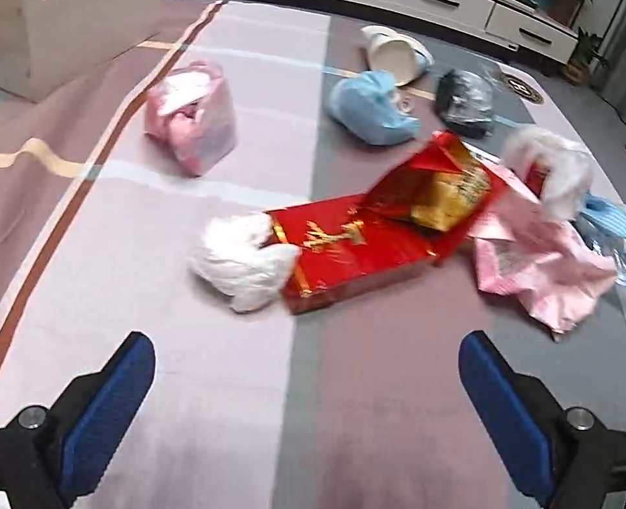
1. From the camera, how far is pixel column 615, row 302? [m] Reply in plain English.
Pixel column 615, row 302 lies at roughly 0.267 m from the camera.
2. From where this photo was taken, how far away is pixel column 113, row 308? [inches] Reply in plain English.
Pixel column 113, row 308 has a depth from the camera of 7.4 in.
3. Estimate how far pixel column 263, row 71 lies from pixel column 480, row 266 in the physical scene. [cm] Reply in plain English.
Pixel column 263, row 71 lies at a distance from pixel column 480, row 266 of about 26.7 cm.
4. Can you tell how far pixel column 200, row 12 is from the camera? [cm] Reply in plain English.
From where the picture was taken, pixel column 200, row 12 is about 42.9 cm away.
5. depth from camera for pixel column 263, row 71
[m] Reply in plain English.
In camera coordinates, pixel column 263, row 71 has a depth of 0.356 m.
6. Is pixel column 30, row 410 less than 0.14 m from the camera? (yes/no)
Yes.
